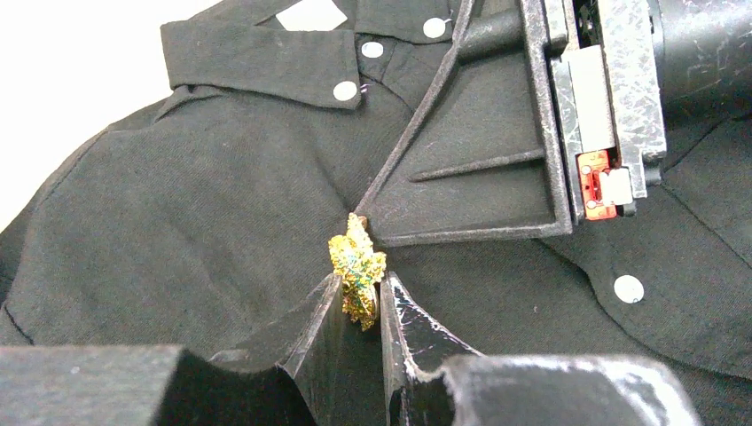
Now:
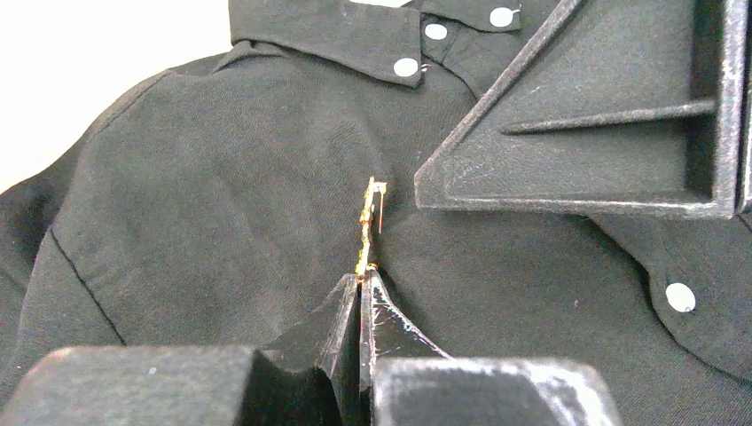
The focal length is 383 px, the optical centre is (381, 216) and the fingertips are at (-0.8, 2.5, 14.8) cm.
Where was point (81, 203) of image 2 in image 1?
[33, 276]
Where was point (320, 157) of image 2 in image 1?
[267, 190]
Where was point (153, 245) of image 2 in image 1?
[111, 307]
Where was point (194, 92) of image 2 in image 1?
[134, 146]
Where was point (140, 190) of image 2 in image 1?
[93, 252]
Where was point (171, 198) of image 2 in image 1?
[126, 255]
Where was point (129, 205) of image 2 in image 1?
[83, 269]
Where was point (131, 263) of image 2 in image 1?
[90, 329]
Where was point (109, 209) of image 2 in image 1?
[63, 277]
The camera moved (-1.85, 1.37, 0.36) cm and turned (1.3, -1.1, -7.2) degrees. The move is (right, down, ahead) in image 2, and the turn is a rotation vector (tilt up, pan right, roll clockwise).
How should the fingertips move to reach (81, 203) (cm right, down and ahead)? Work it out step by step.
In image 1: (33, 276)
Lens distortion: small
With the camera's turn undone = (33, 276) rotated by (-1.3, 1.1, 7.2) degrees = (40, 241)
Disparity in x = 40 − 81 = -41 px
Pixels from centre = 40 − 381 = -341 px
Depth = (focal length × move right − pixels from centre × move ahead) / disparity = (383 × (-1.85) − (-341) × 0.36) / (-41) = (-708.55 − (-122.76)) / (-41) = -585.79 / (-41) = 14.3 cm
Right of the camera ≈ -11.4 cm
Down from the camera ≈ -0.5 cm
Offset = (right, down, depth) − fingertips = (-11.4, -0.5, 14.3) − (-0.8, 2.5, 14.8) = (-10.6, -3.0, -0.5) cm
Is that point where the fingertips would close? no
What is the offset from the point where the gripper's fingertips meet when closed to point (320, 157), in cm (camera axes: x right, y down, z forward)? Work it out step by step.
In image 1: (267, 190)
Lens distortion: small
With the camera's turn undone = (267, 190) rotated by (-1.3, 1.1, 7.2) degrees = (279, 185)
Disparity in x = 279 − 320 = -41 px
Pixels from centre = 279 − 381 = -102 px
Depth = (focal length × move right − pixels from centre × move ahead) / disparity = (383 × (-1.85) − (-102) × 0.36) / (-41) = (-708.55 − (-36.72)) / (-41) = -671.83 / (-41) = 16.4 cm
Right of the camera = (x − centre x) × depth / focal length = (320 − 381) × 16.4 / 383 = -2.6 cm
Down from the camera = (y − centre y) × depth / focal length = (157 − 216) × 16.4 / 383 = -2.5 cm
Offset = (right, down, depth) − fingertips = (-2.6, -2.5, 16.4) − (-0.8, 2.5, 14.8) = (-1.8, -5.0, 1.6) cm
Is that point where the fingertips would close? no
